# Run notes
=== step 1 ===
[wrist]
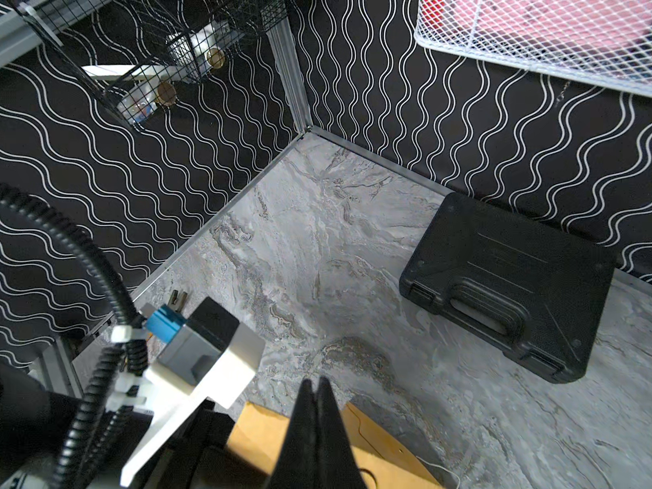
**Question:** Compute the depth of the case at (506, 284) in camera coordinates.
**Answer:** 0.394 metres

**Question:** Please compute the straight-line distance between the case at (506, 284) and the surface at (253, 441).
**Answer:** 0.378 metres

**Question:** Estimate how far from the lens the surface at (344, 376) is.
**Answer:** 0.430 metres

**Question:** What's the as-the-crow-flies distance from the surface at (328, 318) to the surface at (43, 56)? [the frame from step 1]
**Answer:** 0.540 metres

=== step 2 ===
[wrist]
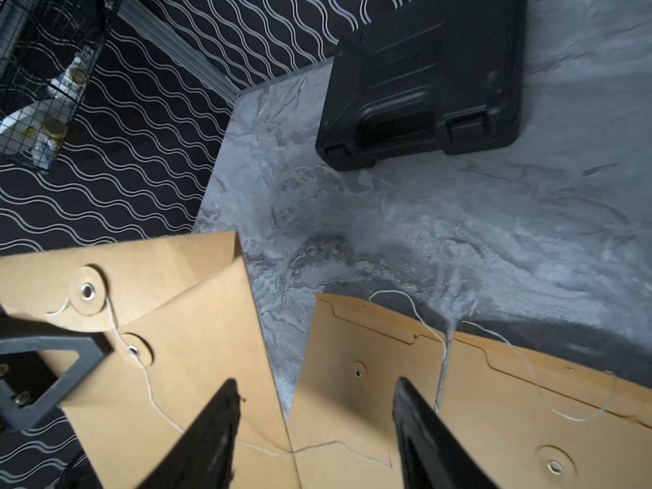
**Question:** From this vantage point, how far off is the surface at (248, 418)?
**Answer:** 0.158 metres

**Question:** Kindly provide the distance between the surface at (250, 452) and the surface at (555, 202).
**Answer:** 0.316 metres

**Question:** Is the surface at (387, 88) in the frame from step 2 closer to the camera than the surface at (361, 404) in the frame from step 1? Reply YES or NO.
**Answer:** YES

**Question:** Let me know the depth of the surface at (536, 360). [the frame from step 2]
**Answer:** 0.237 metres

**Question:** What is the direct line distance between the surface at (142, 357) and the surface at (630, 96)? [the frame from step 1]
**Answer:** 0.531 metres

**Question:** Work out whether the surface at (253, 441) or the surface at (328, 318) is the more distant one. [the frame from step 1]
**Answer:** the surface at (328, 318)

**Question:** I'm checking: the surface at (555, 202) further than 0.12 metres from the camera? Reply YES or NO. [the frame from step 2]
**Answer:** YES

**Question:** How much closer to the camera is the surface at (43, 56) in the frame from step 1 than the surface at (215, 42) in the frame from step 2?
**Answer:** 0.269 metres

